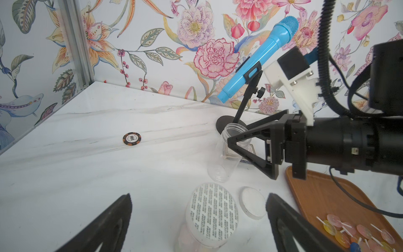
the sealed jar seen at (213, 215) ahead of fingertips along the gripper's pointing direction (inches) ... 1.0
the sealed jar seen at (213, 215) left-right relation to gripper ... right
